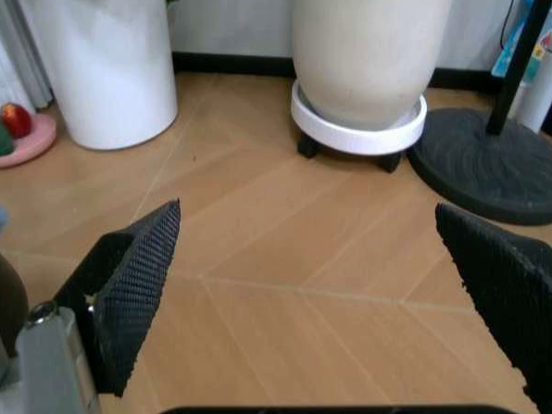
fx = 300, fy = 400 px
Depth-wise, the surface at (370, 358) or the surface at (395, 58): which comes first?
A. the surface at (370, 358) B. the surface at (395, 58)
A. the surface at (370, 358)

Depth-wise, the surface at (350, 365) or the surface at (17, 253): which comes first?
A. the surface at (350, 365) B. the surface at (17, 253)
A. the surface at (350, 365)

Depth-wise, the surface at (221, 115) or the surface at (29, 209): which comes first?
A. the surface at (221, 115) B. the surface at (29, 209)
B. the surface at (29, 209)

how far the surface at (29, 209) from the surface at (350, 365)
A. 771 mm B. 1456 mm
A. 771 mm

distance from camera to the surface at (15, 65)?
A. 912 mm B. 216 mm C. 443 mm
A. 912 mm

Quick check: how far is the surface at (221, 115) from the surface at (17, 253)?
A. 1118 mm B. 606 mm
B. 606 mm

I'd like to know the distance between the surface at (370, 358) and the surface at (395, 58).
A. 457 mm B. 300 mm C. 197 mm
A. 457 mm

